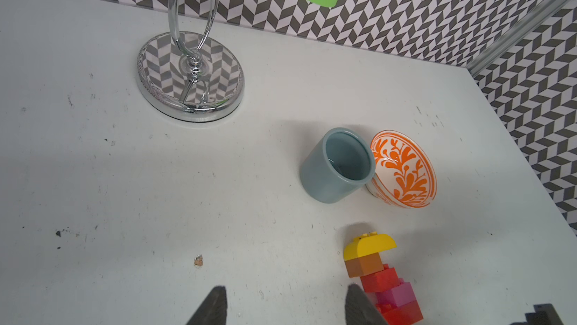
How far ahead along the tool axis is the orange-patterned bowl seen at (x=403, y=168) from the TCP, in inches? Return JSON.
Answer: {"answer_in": 10.7}
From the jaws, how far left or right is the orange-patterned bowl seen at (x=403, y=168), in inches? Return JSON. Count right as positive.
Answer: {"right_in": 8.2}
